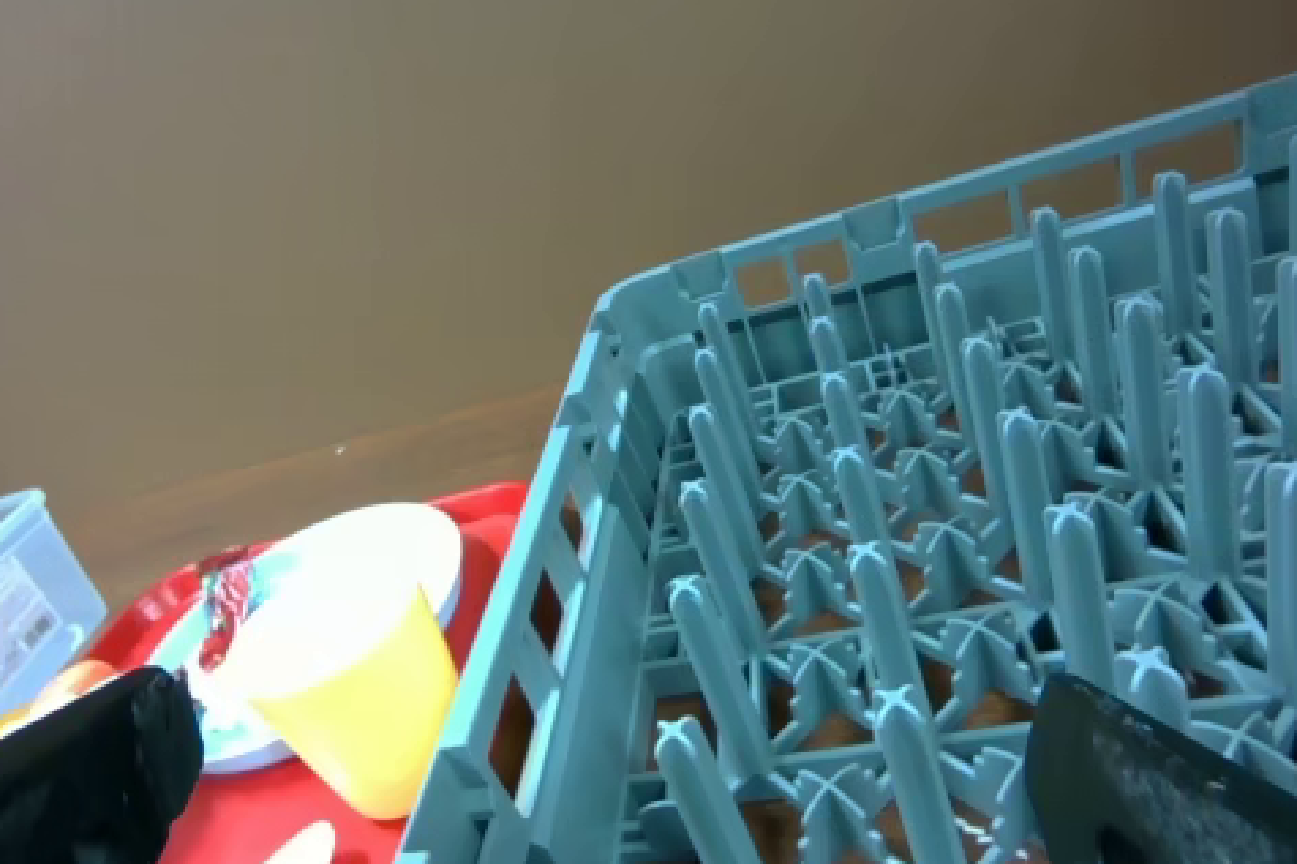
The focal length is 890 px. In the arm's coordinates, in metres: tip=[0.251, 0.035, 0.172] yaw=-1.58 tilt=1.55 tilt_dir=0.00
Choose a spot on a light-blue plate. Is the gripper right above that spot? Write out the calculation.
Light-blue plate: pixel (382, 543)
Going straight down, the gripper lands: below the picture
Offset right in the picture ~ -0.198 m
Offset up in the picture ~ 0.344 m
Picture right, in the arm's axes = (cos(yaw), sin(yaw)) = (cos(-1.58), sin(-1.58)) = (-0.009, -1.000)
Picture up, in the arm's axes = (-sin(yaw), cos(yaw)) = (1.000, -0.009)
Move = offset right * picture right + offset up * picture up = -0.198 * (-0.009, -1.000) + 0.344 * (1.000, -0.009) = (0.346, 0.195) m
Goal = tip + move = (0.251, 0.035) + (0.346, 0.195) = (0.597, 0.230) m
Distance to move = sqrt(0.346**2 + 0.195**2) = 0.397 m
Lined up (within 0.02 m)? 0.397 >= 0.02, so no
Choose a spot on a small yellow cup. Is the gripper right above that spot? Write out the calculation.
Small yellow cup: pixel (355, 680)
Going straight down, the gripper lands: below the picture
Offset right in the picture ~ -0.129 m
Offset up in the picture ~ 0.155 m
Picture right, in the arm's axes = (cos(yaw), sin(yaw)) = (cos(-1.58), sin(-1.58)) = (-0.009, -1.000)
Picture up, in the arm's axes = (-sin(yaw), cos(yaw)) = (1.000, -0.009)
Move = offset right * picture right + offset up * picture up = -0.129 * (-0.009, -1.000) + 0.155 * (1.000, -0.009) = (0.156, 0.128) m
Goal = tip + move = (0.251, 0.035) + (0.156, 0.128) = (0.407, 0.163) m
Distance to move = sqrt(0.156**2 + 0.128**2) = 0.202 m
Lined up (within 0.02 m)? 0.202 >= 0.02, so no
